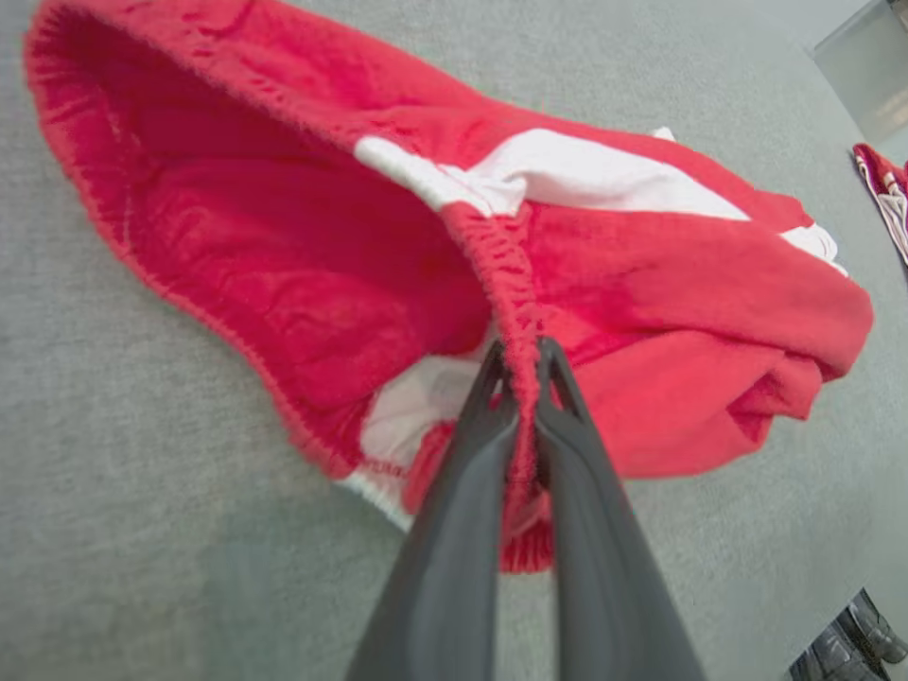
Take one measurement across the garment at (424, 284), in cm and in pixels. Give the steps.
Real span ≈ 24.1 cm
Endpoints: (38, 118), (767, 431)
Span in the image = √((767 - 38)² + (431 - 118)²) = 793 px
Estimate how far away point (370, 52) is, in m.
0.123
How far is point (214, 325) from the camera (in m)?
0.119
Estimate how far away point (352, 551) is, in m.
0.122
